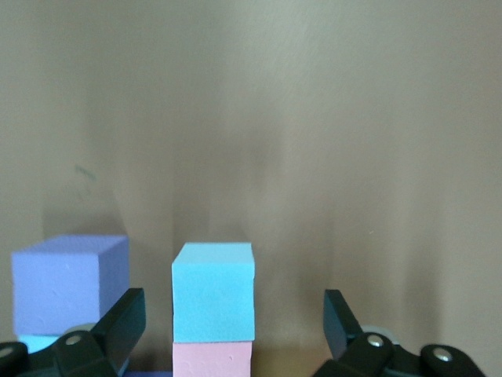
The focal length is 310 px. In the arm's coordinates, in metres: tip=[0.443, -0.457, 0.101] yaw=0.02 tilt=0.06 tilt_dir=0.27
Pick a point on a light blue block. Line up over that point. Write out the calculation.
Light blue block: at (213, 274)
Spot straight below the gripper: (234, 275)
Offset right in the picture: about -0.015 m
Offset up in the picture: about 0.001 m
Picture right, in the arm's axes = (cos(yaw), sin(yaw)) = (cos(0.02), sin(0.02)) = (1.000, 0.020)
Picture up, in the arm's axes = (-sin(yaw), cos(yaw)) = (-0.020, 1.000)
Move = offset right * picture right + offset up * picture up = -0.015 * (1.000, 0.020) + 0.001 * (-0.020, 1.000) = (-0.015, 0.001) m
Target = tip + move = (0.443, -0.457) + (-0.015, 0.001) = (0.428, -0.456) m
Distance to move = sqrt((-0.015)^2 + 0.001^2) = 0.015 m
Lined up before the move (within 0.02 m)? 0.015 < 0.02, so yes
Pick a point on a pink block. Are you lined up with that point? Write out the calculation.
Pink block: at (194, 359)
Spot straight below the gripper: (234, 275)
Offset right in the picture: about -0.031 m
Offset up in the picture: about -0.062 m
Picture right, in the arm's axes = (cos(yaw), sin(yaw)) = (cos(0.02), sin(0.02)) = (1.000, 0.020)
Picture up, in the arm's axes = (-sin(yaw), cos(yaw)) = (-0.020, 1.000)
Move = offset right * picture right + offset up * picture up = -0.031 * (1.000, 0.020) + (-0.062) * (-0.020, 1.000) = (-0.030, -0.063) m
Target = tip + move = (0.443, -0.457) + (-0.030, -0.063) = (0.413, -0.520) m
Distance to move = sqrt((-0.030)^2 + (-0.063)^2) = 0.070 m
Lined up (within 0.02 m)? 0.070 >= 0.02, so no
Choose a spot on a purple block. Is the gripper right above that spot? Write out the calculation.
Purple block: at (68, 276)
Spot straight below the gripper: (234, 275)
Offset right in the picture: about -0.116 m
Offset up in the picture: about 0.001 m
Picture right, in the arm's axes = (cos(yaw), sin(yaw)) = (cos(0.02), sin(0.02)) = (1.000, 0.020)
Picture up, in the arm's axes = (-sin(yaw), cos(yaw)) = (-0.020, 1.000)
Move = offset right * picture right + offset up * picture up = -0.116 * (1.000, 0.020) + 0.001 * (-0.020, 1.000) = (-0.116, -0.001) m
Target = tip + move = (0.443, -0.457) + (-0.116, -0.001) = (0.327, -0.458) m
Distance to move = sqrt((-0.116)^2 + (-0.001)^2) = 0.116 m
Lined up (within 0.02 m)? 0.116 >= 0.02, so no
